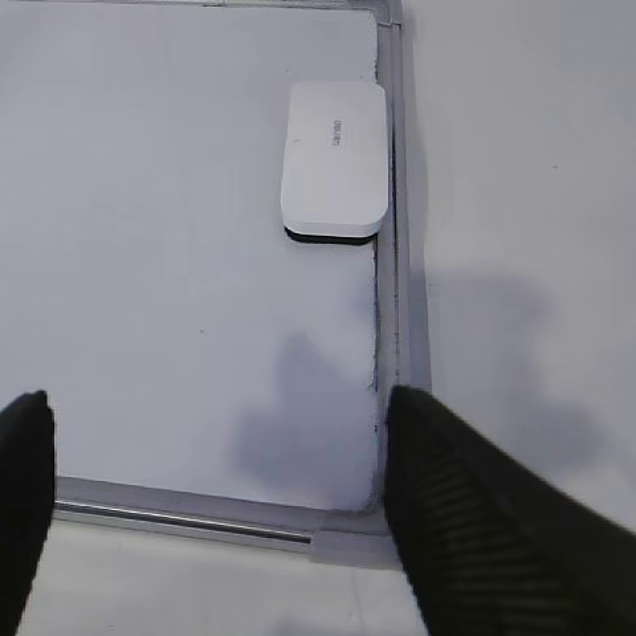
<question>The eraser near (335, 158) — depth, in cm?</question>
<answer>Roughly 40.2 cm.</answer>
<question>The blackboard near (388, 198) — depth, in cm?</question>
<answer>Roughly 41.2 cm.</answer>
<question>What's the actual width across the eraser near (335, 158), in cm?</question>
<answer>Roughly 6.4 cm.</answer>
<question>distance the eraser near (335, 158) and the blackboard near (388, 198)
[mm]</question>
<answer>Roughly 43 mm.</answer>
